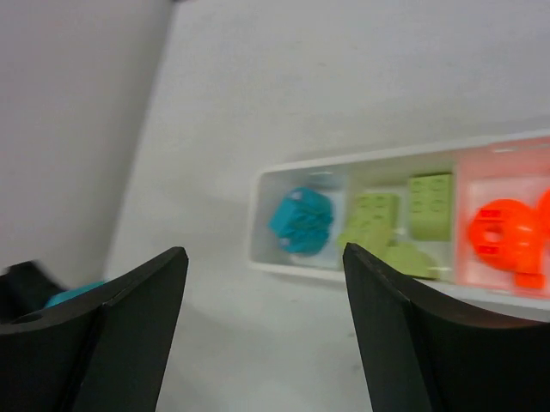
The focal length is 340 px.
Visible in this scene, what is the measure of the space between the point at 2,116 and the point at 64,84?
0.385 feet

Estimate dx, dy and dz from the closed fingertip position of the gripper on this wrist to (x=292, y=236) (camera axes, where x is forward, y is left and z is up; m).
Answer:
(0.148, -0.019, -0.005)

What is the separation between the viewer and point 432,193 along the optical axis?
24.9 cm

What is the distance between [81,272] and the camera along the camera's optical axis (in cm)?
69.1

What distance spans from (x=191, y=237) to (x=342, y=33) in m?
0.33

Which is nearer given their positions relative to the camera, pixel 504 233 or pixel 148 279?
pixel 148 279

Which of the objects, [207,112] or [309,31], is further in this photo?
[207,112]

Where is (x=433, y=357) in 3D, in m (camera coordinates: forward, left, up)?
(0.066, -0.031, -0.029)

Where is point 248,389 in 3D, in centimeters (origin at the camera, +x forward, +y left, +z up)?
(36.2, 3.0, -19.4)

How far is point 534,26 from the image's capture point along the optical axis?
0.25 meters

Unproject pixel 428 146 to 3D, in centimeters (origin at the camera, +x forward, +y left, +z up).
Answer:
(22.6, -10.1, 4.2)

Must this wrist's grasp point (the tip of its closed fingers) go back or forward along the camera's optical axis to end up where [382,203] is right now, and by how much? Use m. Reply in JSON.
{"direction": "forward", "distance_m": 0.124}

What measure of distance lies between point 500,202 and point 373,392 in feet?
0.58

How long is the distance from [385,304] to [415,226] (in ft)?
0.58

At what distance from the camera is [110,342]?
8.3 cm

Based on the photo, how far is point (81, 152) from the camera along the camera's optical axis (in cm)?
66.1

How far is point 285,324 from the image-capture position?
13.67 inches

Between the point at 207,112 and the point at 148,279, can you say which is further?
the point at 207,112

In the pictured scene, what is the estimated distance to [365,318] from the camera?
11.6 cm

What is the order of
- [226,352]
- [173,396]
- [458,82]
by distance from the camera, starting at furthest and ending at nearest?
[173,396] → [226,352] → [458,82]

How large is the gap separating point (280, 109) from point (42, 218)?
0.51m

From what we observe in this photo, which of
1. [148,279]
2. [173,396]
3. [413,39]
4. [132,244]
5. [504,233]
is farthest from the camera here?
[132,244]

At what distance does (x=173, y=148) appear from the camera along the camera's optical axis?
57.0cm

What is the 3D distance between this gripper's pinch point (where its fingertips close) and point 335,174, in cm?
16.3

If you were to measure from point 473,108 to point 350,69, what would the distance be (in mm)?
137

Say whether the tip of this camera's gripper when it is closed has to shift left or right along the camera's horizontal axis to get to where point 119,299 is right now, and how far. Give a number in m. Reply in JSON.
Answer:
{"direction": "left", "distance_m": 0.036}

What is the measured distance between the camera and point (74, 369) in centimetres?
6.8
